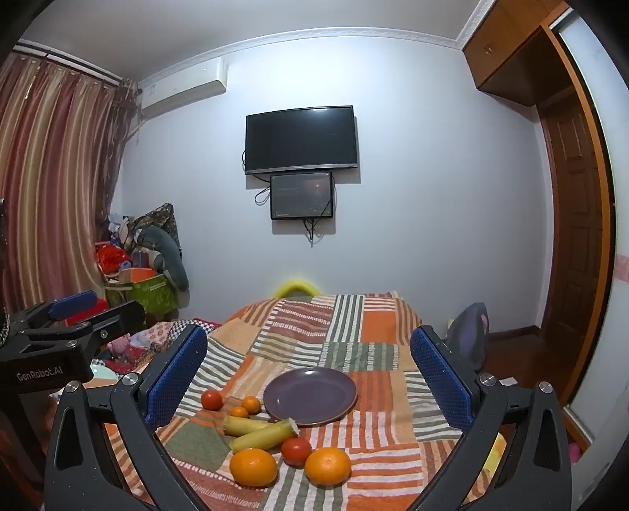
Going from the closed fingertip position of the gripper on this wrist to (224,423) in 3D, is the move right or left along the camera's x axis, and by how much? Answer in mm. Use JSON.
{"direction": "left", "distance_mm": 147}

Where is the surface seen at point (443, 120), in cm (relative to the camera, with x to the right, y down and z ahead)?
(96.0, -99.3, 130.5)

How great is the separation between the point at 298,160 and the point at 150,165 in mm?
1325

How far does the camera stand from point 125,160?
5.505 feet

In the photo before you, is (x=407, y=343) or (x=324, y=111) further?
(x=324, y=111)

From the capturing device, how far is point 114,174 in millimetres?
1567

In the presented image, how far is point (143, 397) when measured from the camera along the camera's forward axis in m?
0.062

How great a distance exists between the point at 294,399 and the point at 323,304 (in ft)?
1.483

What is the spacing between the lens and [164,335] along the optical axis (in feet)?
3.304

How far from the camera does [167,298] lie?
1594 millimetres

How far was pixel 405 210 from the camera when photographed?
144.9cm

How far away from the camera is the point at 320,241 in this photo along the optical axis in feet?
5.107

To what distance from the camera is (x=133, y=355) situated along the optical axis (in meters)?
0.806

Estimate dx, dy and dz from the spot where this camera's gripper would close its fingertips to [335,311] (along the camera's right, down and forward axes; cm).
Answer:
(9.5, 14.2, 70.3)

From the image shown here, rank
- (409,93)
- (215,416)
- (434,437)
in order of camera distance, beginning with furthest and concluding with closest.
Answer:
(409,93) > (215,416) > (434,437)

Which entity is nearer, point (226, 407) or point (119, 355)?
point (226, 407)

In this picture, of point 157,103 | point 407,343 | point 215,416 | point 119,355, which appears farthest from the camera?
point 157,103

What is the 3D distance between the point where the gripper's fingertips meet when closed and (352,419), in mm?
354

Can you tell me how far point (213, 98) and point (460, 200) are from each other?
1.984 metres

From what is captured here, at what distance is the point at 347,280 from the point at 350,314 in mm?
768

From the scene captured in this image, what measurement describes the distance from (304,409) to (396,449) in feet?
0.649

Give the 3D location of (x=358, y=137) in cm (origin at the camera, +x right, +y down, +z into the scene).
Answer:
(33.4, -80.3, 142.0)

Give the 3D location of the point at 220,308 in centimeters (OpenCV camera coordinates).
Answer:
(-65.9, 36.2, 173.0)

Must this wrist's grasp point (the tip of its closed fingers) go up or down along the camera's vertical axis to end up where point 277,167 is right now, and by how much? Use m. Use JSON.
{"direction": "up", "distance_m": 0.627}

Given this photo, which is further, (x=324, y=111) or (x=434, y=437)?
(x=324, y=111)

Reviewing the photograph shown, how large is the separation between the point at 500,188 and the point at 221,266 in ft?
7.037

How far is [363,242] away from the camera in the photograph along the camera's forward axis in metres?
1.519
